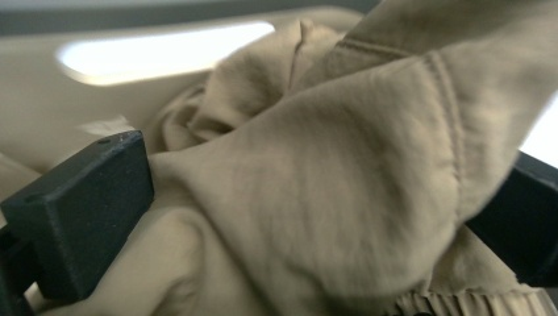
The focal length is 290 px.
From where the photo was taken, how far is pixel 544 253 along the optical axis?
0.195 ft

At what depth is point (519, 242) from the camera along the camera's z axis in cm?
6.4

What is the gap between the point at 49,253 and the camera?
0.055 meters

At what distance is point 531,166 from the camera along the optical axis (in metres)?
0.063

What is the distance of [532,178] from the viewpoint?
0.060 metres

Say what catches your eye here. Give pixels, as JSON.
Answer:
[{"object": "cloth", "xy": [342, 150]}]

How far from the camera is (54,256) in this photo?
5.5 centimetres
